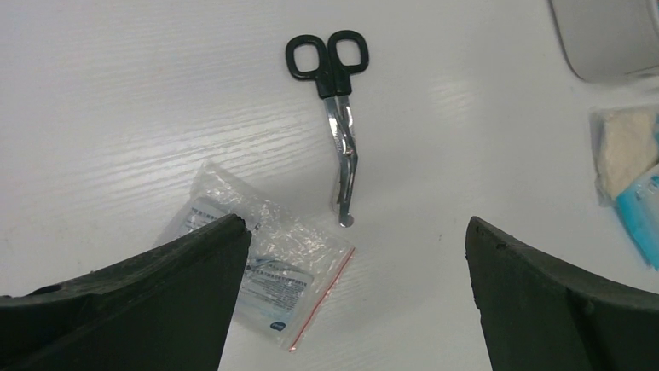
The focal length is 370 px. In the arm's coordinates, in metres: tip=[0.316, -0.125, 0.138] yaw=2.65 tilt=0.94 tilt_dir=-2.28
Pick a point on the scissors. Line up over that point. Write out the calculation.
Scissors: pixel (332, 73)
Going straight down, the gripper lands at: (313, 205)
Error right in the picture ≈ 0.013 m
Error up in the picture ≈ 0.098 m
Picture right, in the arm's axes = (cos(yaw), sin(yaw)) = (cos(2.65), sin(2.65)) = (-0.882, 0.472)
Picture up, in the arm's axes = (-sin(yaw), cos(yaw)) = (-0.472, -0.882)
Move = error right × picture right + error up × picture up = 0.013 × (-0.882, 0.472) + 0.098 × (-0.472, -0.882) = (-0.058, -0.080) m
Goal = tip + move = (0.316, -0.125) + (-0.058, -0.080) = (0.258, -0.205) m
Length of the move = √((-0.058)² + (-0.080)²) = 0.099 m
Lined up already (within 0.02 m)? 0.099 ≥ 0.02, so no
